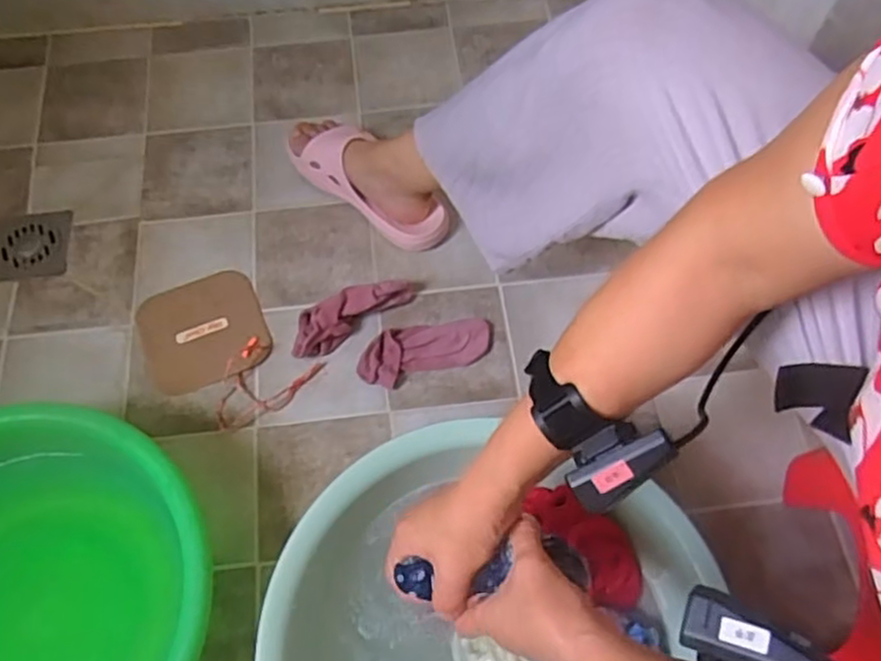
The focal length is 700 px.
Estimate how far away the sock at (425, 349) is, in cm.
81.7
